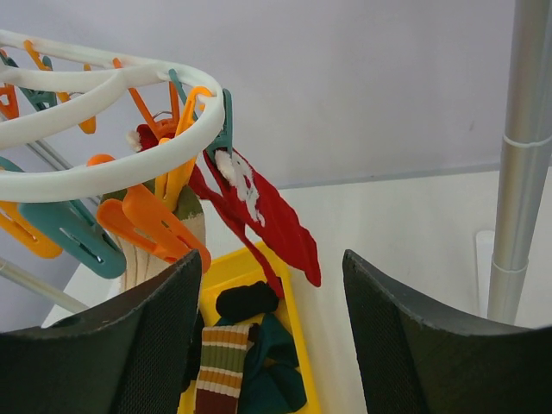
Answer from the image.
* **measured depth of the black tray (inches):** not in frame
* **yellow tray pixel:** (231, 266)
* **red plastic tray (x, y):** red plastic tray not visible
